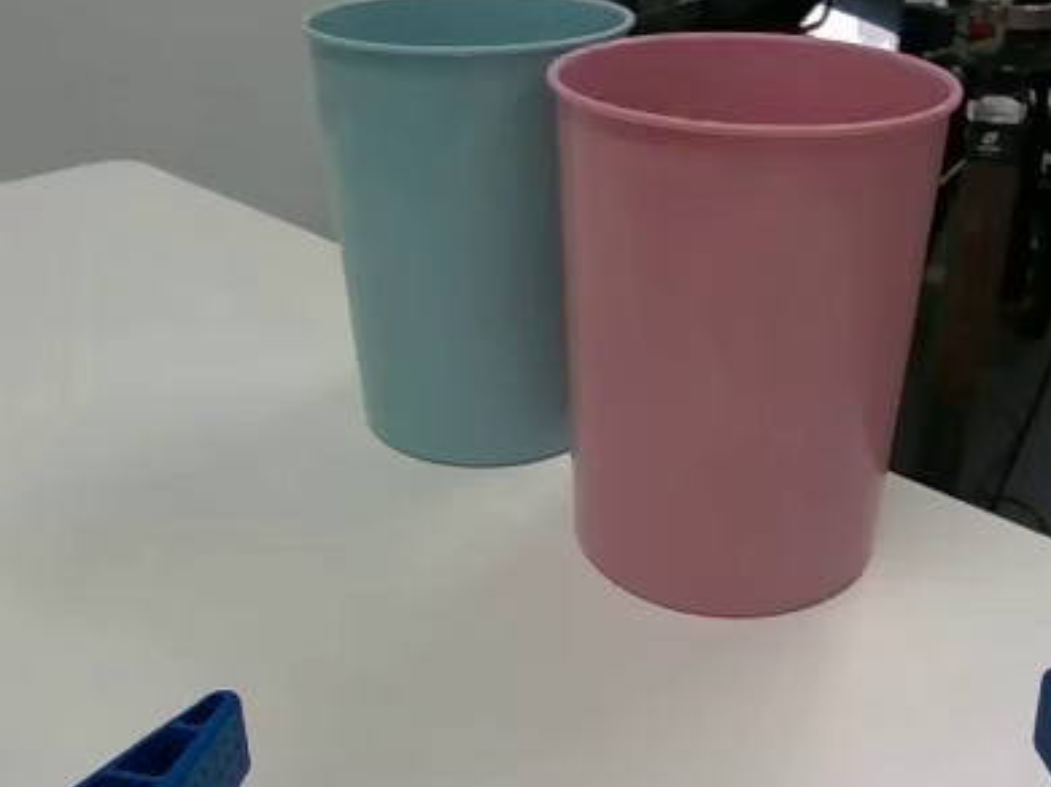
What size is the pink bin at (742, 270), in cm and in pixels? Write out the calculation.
Physical size ≈ 26.1 cm
Edge pixels: (754, 36), (754, 613)
Size in the image = 613 − 36 = 577 px
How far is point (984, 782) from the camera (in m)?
0.391
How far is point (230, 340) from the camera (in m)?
0.697
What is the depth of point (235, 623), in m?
0.461
